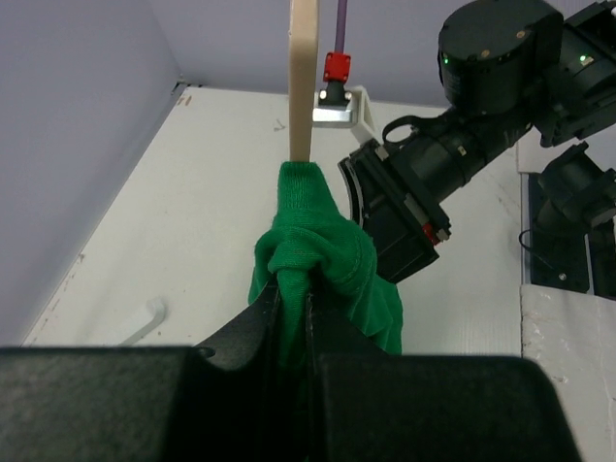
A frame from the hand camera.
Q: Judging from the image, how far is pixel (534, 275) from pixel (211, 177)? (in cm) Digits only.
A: 55.4
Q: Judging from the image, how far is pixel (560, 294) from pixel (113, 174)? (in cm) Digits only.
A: 78.4
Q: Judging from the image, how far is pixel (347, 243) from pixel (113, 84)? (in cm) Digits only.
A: 75.4
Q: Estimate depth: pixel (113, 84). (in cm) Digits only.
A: 71.7
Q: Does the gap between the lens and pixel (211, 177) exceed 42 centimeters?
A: yes
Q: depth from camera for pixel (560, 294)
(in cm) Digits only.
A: 50.1
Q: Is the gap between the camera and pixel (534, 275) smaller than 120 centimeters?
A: yes
